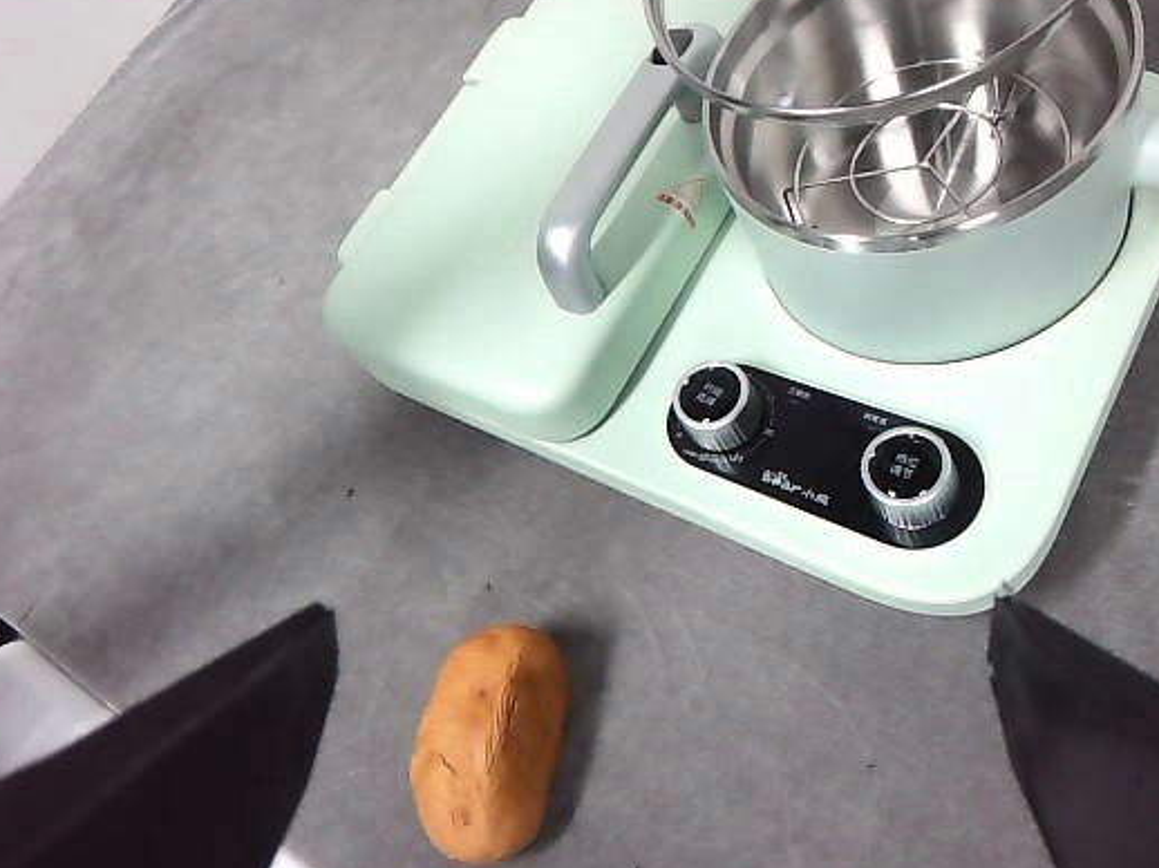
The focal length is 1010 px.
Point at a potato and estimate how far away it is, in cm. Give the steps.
Pixel: (493, 743)
Opposite edges: (419, 728), (559, 756)
Apparent span = sqrt((559 - 419)**2 + (756 - 728)**2) = 143 px
Physical span ~ 5.9 cm
Depth = focal length * physical span / apparent span = 1010 * 5.9 / 143 = 41.7 cm
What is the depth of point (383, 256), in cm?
49.2
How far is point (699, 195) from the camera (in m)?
0.453
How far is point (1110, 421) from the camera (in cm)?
42.4
